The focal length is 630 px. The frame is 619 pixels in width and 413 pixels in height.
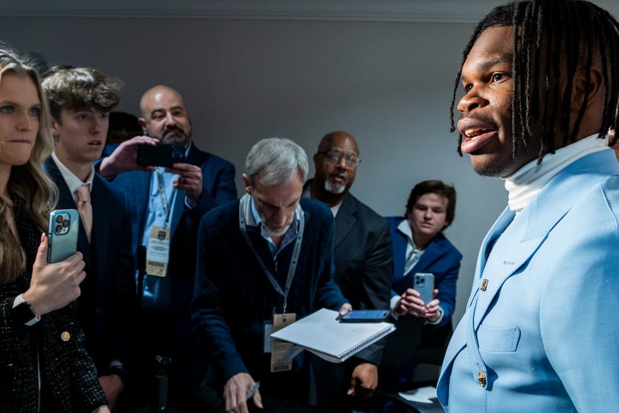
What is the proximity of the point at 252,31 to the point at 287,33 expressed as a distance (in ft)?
0.83

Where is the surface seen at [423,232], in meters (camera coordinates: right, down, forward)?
(0.64, 0.15, 3.62)

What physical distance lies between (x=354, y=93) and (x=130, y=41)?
168 centimetres

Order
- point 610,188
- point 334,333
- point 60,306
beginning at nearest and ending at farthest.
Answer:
point 610,188, point 60,306, point 334,333

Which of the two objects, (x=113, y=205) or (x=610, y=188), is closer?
(x=610, y=188)

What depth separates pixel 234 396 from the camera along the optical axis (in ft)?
6.17

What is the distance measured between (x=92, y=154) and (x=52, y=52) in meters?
2.78

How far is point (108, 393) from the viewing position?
2057 millimetres

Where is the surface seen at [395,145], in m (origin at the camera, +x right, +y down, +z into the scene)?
(0.56, -0.39, 4.16)

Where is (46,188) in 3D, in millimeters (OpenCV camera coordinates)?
(-760, -52, 1798)

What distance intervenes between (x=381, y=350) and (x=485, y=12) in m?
2.25

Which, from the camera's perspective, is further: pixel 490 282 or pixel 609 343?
pixel 490 282

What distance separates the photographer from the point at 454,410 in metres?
1.08

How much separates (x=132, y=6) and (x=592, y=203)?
4120 mm

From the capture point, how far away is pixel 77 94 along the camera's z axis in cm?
232

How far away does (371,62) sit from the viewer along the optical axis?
13.7ft

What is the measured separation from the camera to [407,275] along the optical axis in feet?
11.6

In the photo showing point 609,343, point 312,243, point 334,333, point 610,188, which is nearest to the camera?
point 609,343

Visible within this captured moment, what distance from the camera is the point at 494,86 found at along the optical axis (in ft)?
3.37

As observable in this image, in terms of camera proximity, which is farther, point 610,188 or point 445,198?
point 445,198

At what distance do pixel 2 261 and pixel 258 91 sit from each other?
9.87 feet

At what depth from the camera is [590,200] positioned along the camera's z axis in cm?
89

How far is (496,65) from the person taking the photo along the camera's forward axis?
1033mm
